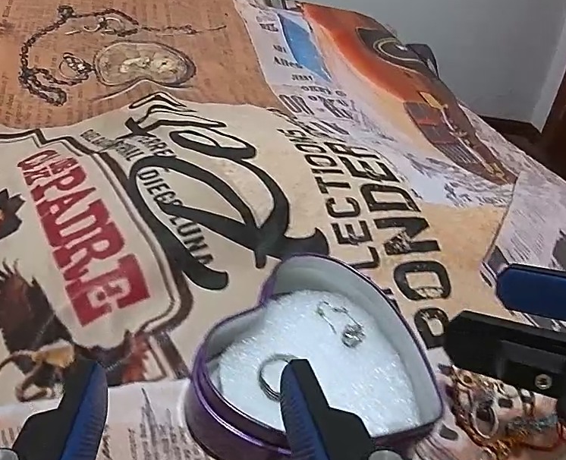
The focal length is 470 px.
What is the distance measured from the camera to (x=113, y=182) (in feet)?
0.87

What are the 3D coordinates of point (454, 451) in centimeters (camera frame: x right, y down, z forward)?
(8.7, 10.3, 19.6)

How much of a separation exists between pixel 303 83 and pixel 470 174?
262 mm

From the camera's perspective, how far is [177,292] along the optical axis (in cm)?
22.7

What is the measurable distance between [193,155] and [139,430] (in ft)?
0.60

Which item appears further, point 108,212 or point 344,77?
point 344,77

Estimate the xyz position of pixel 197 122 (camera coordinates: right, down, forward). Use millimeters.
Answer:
(-64, -83, 347)

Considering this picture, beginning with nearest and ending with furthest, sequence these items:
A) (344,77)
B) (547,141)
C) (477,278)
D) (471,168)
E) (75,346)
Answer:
(75,346) → (477,278) → (471,168) → (344,77) → (547,141)

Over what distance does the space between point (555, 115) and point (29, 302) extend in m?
2.37

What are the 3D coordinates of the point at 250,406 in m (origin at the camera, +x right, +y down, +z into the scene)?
(-0.011, 0.065, 0.164)

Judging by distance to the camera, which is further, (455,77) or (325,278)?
(455,77)

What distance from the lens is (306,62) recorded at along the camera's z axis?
2.128ft

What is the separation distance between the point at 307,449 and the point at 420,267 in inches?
8.24

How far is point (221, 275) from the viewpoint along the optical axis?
24.2 centimetres

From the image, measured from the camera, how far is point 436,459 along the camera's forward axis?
0.19 meters

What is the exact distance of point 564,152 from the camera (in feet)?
6.35

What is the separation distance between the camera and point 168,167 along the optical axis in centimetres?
28.4

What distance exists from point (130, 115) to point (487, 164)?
0.42 meters

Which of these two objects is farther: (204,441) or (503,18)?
(503,18)

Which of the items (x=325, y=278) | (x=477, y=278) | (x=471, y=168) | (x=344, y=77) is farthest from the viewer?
(x=344, y=77)

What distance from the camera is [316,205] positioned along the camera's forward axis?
11.44 inches

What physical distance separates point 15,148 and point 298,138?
0.26 m

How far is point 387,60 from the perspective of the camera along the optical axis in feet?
2.37
